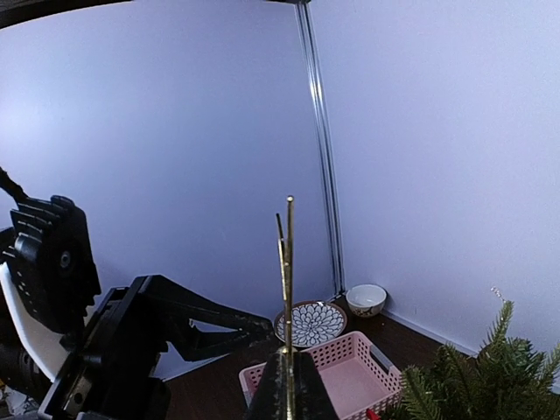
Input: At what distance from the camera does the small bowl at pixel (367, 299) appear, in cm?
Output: About 82.7 cm.
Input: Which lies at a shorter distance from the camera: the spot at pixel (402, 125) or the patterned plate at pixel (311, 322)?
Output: The spot at pixel (402, 125).
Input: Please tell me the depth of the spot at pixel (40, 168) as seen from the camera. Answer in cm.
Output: About 48.0 cm.
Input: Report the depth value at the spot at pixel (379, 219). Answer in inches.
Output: About 30.6 in.
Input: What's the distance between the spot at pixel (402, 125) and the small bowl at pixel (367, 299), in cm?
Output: About 50.1 cm.
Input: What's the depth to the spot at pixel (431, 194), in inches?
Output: About 24.3 in.
